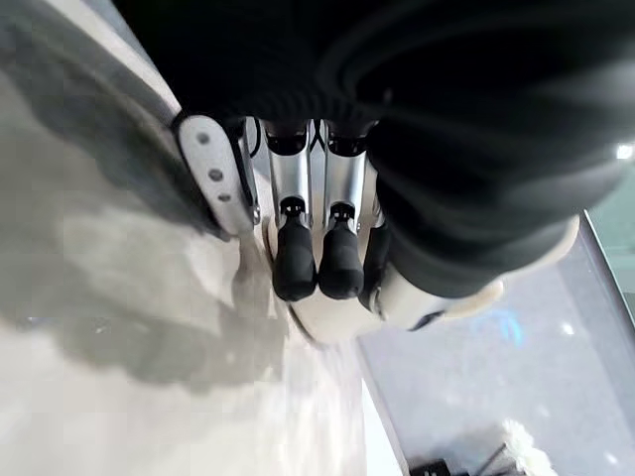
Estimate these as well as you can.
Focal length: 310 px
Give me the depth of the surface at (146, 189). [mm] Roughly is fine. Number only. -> 91
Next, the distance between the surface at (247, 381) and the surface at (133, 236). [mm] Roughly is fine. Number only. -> 60
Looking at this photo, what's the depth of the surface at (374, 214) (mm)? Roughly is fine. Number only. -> 170
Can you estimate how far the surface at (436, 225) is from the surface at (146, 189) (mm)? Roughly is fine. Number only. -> 81
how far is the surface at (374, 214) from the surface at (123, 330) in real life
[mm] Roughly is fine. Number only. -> 131
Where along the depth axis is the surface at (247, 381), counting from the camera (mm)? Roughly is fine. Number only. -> 108
